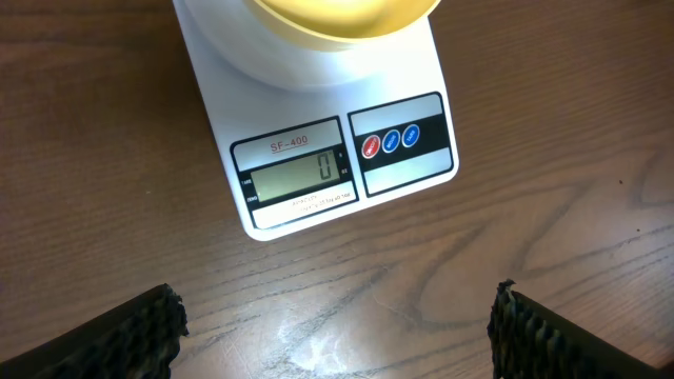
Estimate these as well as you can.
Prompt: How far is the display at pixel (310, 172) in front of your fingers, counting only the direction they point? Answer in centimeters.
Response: About 12.2 centimeters

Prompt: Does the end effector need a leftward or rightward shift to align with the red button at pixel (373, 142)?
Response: Right

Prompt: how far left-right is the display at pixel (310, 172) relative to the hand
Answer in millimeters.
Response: Left: 18 millimeters

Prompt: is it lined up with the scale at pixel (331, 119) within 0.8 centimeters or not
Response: No

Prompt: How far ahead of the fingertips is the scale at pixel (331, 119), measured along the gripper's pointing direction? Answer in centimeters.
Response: About 13.6 centimeters

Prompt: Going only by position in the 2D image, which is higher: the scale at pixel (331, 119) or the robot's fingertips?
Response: The scale at pixel (331, 119)

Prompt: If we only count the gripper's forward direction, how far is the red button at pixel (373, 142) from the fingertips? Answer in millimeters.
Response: About 139 millimeters

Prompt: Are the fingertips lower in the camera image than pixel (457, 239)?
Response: Yes

